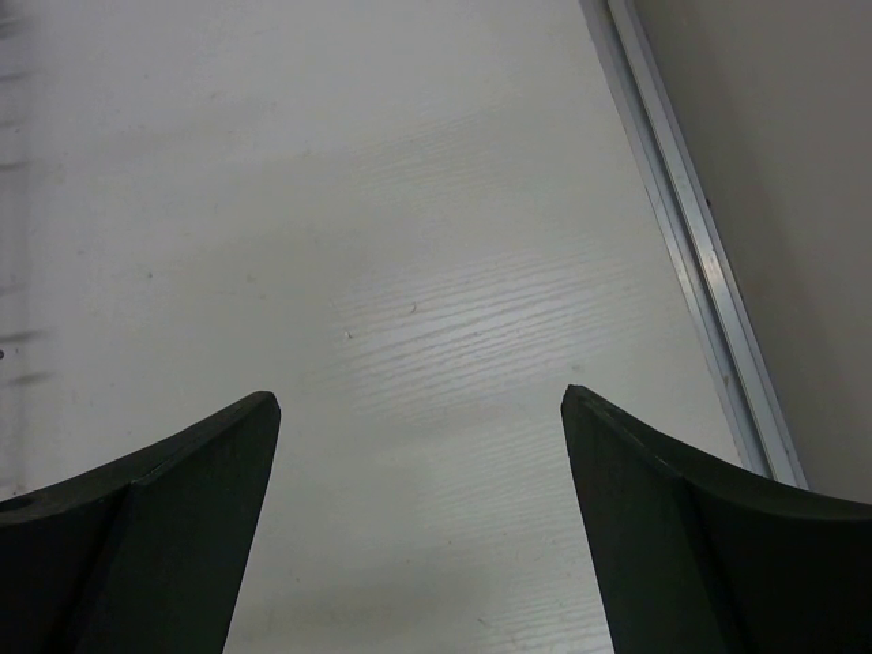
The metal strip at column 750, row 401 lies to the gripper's right.
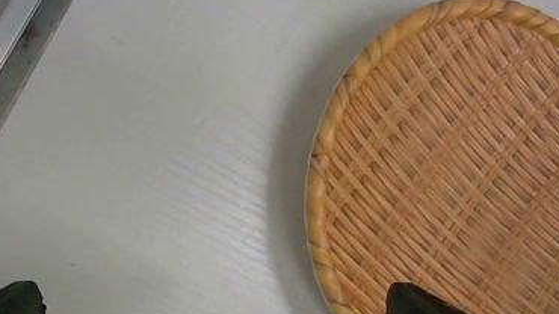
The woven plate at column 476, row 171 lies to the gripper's right.
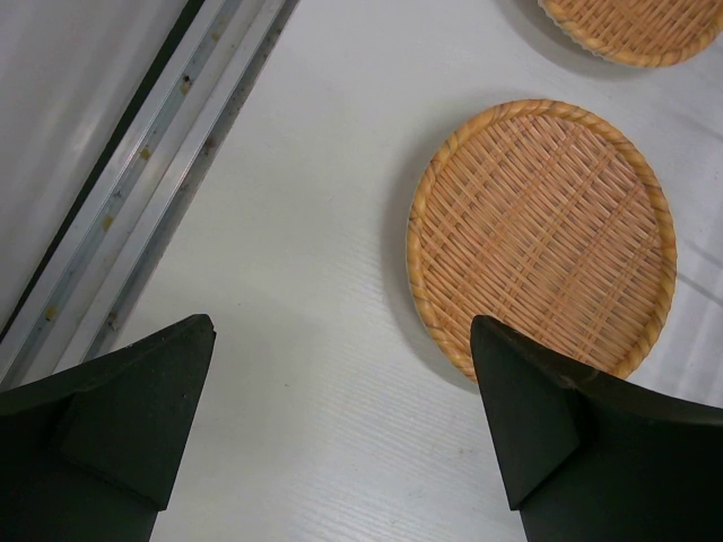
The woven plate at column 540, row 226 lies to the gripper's right.
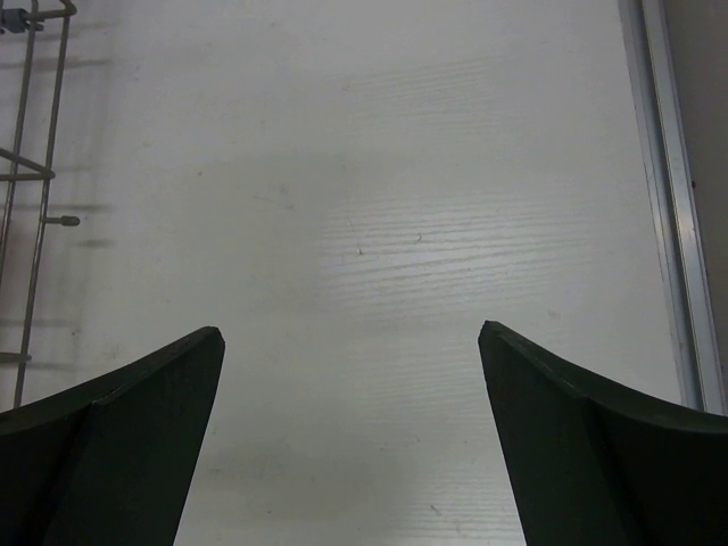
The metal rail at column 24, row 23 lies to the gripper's left.
